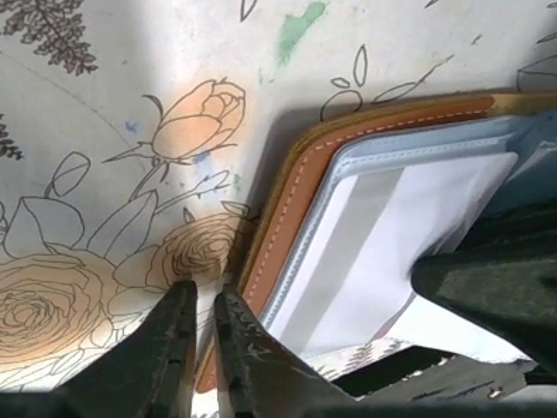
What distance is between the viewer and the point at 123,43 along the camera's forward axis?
90 millimetres

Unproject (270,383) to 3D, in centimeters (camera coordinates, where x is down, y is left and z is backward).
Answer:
(2.4, 0.1, -8.4)

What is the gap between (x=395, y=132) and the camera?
0.441ft

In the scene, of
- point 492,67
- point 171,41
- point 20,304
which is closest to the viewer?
point 171,41

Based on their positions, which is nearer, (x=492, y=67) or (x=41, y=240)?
(x=41, y=240)

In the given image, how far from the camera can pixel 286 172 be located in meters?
0.129

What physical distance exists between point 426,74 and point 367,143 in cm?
2.0

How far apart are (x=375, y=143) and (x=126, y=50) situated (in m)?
0.059

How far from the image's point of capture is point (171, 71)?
0.099 metres

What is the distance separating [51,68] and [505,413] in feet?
0.253

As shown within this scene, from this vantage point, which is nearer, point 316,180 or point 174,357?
point 174,357

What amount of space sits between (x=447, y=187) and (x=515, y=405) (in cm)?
12.5

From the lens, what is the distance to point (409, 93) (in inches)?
5.31

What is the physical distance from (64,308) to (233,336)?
0.046 meters

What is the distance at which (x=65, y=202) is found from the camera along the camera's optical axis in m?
0.108

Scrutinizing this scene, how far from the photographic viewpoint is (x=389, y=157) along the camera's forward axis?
0.135 meters

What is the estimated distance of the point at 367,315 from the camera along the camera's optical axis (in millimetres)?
191

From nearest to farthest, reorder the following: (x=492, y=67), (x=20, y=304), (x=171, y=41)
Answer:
(x=171, y=41), (x=20, y=304), (x=492, y=67)

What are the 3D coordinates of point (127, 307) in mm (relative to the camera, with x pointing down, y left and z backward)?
(23, 36, -142)

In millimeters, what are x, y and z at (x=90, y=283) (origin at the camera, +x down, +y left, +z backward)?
(16, 41, -128)

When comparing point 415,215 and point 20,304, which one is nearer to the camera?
point 20,304

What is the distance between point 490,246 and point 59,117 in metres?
0.122

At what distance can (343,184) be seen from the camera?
0.133 metres
